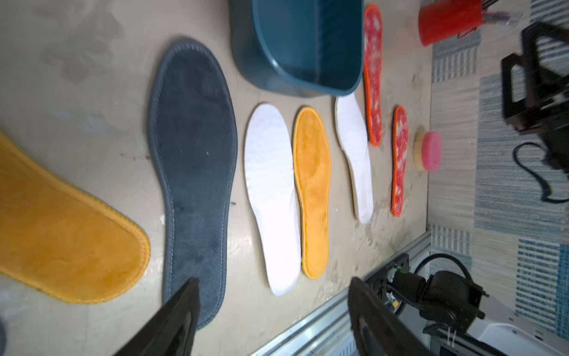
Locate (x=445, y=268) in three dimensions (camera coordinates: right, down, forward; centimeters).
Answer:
(53.4, 27.9, 62.1)

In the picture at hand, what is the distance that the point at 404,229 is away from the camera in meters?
0.516

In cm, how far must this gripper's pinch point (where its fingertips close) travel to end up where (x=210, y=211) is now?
12.5

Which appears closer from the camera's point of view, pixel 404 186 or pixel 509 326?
pixel 509 326

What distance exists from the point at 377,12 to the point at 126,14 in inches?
16.01

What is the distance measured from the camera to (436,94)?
62.7cm

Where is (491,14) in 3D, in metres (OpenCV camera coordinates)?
(0.488, -0.332, 0.448)

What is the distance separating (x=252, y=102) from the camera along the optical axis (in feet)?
0.750

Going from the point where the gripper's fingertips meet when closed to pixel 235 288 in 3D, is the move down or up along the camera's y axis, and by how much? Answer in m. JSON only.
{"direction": "down", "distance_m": 0.073}

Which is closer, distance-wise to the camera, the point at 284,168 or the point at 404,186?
the point at 284,168

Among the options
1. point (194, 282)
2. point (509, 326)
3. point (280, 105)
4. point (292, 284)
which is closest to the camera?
point (194, 282)

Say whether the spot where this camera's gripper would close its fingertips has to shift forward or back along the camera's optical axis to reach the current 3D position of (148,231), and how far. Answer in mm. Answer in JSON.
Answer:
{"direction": "forward", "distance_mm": 80}

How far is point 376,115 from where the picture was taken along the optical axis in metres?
0.384

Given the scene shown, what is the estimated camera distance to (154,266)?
0.179 metres

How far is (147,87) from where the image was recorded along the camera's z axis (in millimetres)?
168

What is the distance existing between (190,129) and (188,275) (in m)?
0.131

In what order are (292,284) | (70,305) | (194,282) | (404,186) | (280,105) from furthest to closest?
(404,186)
(292,284)
(280,105)
(70,305)
(194,282)

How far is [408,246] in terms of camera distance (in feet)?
1.766

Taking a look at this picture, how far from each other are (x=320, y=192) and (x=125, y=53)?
263mm

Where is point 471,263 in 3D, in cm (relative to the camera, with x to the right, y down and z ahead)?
(57.3, 24.8, 57.8)

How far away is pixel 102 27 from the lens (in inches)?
5.89

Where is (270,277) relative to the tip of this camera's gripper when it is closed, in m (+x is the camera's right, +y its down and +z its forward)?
(-0.007, 0.075, 0.158)

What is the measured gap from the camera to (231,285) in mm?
224

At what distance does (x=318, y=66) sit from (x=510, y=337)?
49.9 centimetres

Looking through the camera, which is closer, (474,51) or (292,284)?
(292,284)

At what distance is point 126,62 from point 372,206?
0.417 m

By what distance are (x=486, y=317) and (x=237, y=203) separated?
1.471ft
